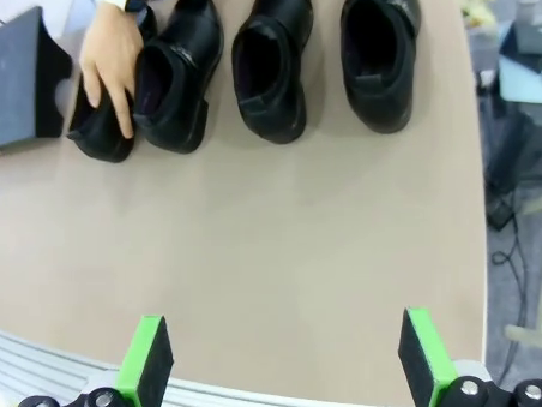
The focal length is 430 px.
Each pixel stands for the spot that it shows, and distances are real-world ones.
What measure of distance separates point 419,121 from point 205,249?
0.30m

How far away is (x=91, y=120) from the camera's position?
1.833 ft

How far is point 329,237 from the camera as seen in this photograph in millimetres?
489

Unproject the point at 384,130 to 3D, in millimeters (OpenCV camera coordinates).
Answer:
(125, -81, 467)

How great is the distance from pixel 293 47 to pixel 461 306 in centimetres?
34.0

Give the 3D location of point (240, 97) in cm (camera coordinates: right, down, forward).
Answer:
(-3.3, -11.4, 46.4)

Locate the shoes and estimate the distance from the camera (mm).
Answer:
[272, 60], 501 mm

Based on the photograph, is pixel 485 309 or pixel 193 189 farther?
pixel 193 189

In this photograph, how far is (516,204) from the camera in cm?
119.6

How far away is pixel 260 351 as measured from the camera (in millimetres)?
493

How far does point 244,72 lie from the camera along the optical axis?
0.48 meters

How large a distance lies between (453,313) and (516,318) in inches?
36.42

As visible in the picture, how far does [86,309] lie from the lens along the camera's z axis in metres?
0.61

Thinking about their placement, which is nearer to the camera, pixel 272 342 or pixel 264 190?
pixel 272 342

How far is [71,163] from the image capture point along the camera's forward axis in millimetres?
687

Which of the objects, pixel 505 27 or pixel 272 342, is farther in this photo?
pixel 505 27

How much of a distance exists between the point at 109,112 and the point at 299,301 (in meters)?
0.36

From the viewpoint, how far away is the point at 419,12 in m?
0.48
